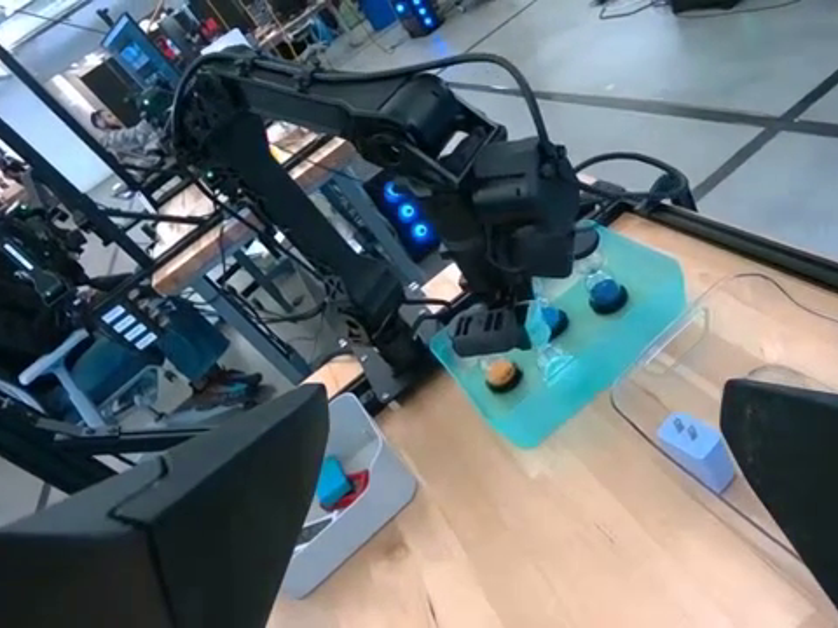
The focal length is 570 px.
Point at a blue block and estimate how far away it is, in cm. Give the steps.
Location: (693, 443)
Edge pixels: (667, 420), (732, 476)
Apparent size = √((732 - 667)² + (476 - 420)²) = 86 px
True size ≈ 6.9 cm
Distance = focal length · true size / apparent size = 570 · 6.9 / 86 = 45.7 cm
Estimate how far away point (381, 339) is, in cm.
72.8
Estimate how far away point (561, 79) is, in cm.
359.4
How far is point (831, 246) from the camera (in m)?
1.642
